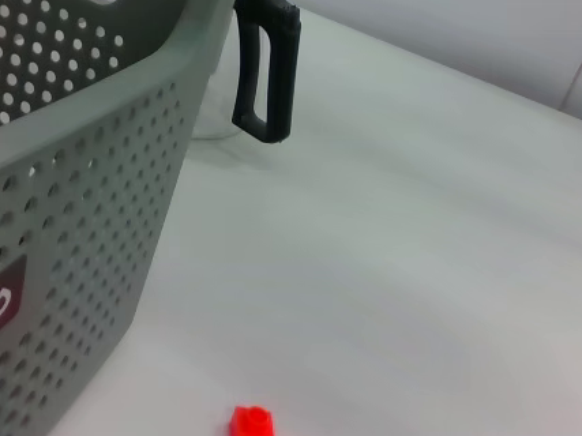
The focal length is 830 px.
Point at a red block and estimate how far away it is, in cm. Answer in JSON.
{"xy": [252, 435], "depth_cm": 33.2}
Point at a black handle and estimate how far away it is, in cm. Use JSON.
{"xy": [262, 6], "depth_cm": 51.7}
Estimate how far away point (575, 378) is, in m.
0.44
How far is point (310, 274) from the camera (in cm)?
45.9
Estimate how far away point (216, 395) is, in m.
0.36
